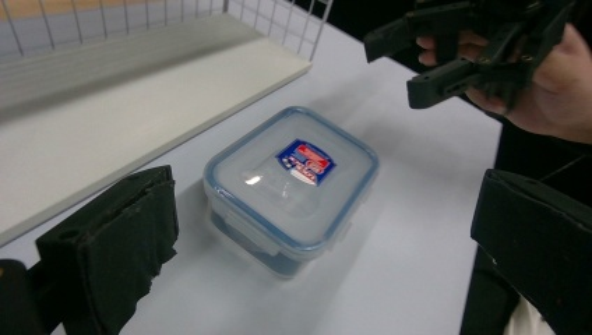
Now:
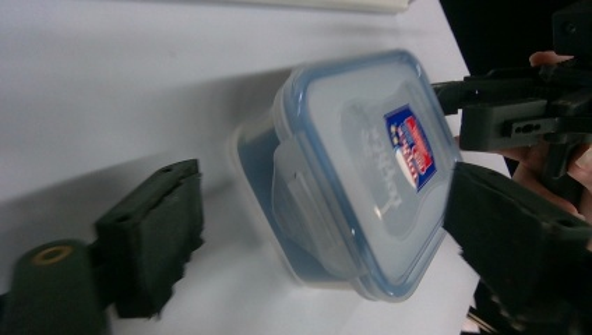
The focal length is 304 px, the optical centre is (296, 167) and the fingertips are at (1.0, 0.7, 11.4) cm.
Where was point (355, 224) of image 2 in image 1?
[267, 222]
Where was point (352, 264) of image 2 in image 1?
[276, 245]
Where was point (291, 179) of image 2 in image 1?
[225, 218]
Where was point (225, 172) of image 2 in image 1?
[209, 234]
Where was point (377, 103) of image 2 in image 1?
[269, 152]
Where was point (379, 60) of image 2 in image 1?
[265, 127]
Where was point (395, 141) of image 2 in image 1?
[289, 165]
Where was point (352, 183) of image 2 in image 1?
[257, 203]
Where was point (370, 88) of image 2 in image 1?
[261, 147]
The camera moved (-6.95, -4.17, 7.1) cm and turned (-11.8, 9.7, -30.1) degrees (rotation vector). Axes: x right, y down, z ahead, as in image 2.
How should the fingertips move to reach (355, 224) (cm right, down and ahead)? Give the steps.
Same point in image 1: (267, 222)
Lens distortion: small
With the camera's turn undone = (267, 222) rotated by (11.8, -9.7, 30.1) degrees = (208, 126)
Disparity in x = 208 - 355 = -147 px
Pixels from centre = 208 - 296 = -88 px
Depth = (focal length * move right - pixels from centre * move ahead) / disparity = (304 * (-6.95) - (-88) * 7.1) / (-147) = (-2112.8 - (-624.8)) / (-147) = -1488 / (-147) = 10.1 cm
Right of the camera = (x - centre x) * depth / focal length = (355 - 296) * 10.1 / 304 = 2.0 cm
Down from the camera = (y - centre y) * depth / focal length = (224 - 167) * 10.1 / 304 = 1.9 cm
Offset = (right, down, depth) - fingertips = (2.0, 1.9, 10.1) - (1.0, 0.7, 11.4) = (1.0, 1.2, -1.3) cm
Between the fingers? yes
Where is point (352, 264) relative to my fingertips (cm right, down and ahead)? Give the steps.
Same point in image 1: (276, 245)
Lens distortion: small
With the camera's turn undone = (276, 245) rotated by (11.8, -9.7, 30.1) degrees = (206, 151)
Disparity in x = 206 - 352 = -146 px
Pixels from centre = 206 - 296 = -90 px
Depth = (focal length * move right - pixels from centre * move ahead) / disparity = (304 * (-6.95) - (-90) * 7.1) / (-146) = (-2112.8 - (-639)) / (-146) = -1473.8 / (-146) = 10.1 cm
Right of the camera = (x - centre x) * depth / focal length = (352 - 296) * 10.1 / 304 = 1.9 cm
Down from the camera = (y - centre y) * depth / focal length = (264 - 167) * 10.1 / 304 = 3.2 cm
Offset = (right, down, depth) - fingertips = (1.9, 3.2, 10.1) - (1.0, 0.7, 11.4) = (0.9, 2.5, -1.3) cm
Between the fingers? no
